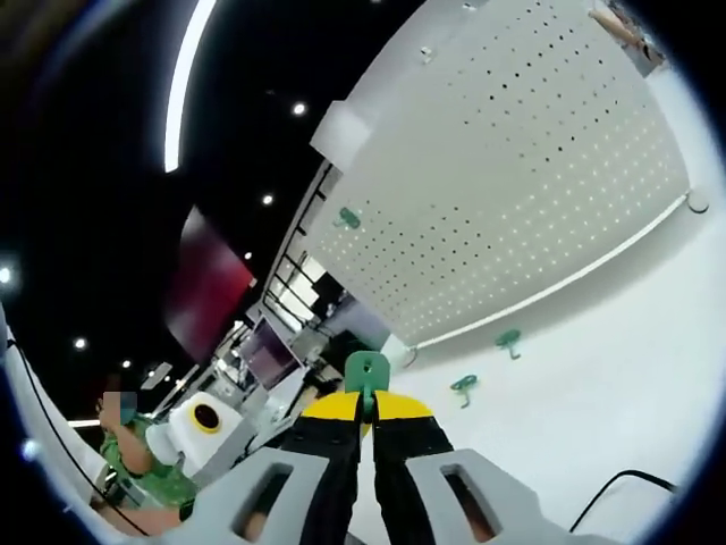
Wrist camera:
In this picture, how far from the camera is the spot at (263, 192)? 3.328 meters
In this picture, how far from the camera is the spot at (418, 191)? 0.334 meters
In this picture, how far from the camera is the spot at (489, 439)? 0.212 meters
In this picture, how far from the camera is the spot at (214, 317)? 0.707 meters
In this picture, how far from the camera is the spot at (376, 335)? 2.553 meters
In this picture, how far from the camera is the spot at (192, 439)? 0.107 meters
